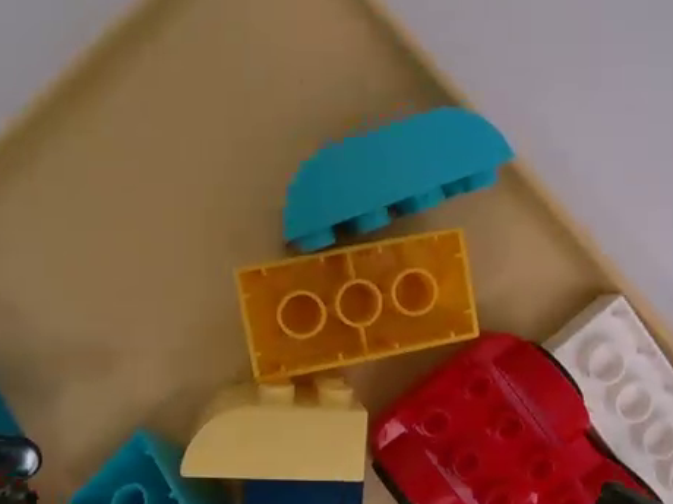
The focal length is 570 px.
longest extent of the teal curved block at (392, 174) (cm)	6.3
the teal curved block at (392, 174) measured width (cm)	2.5
camera range to the teal curved block at (392, 174) (cm)	15.1
larger camera distance the white block at (654, 418) or the pale yellow curved block at (275, 441)	white block
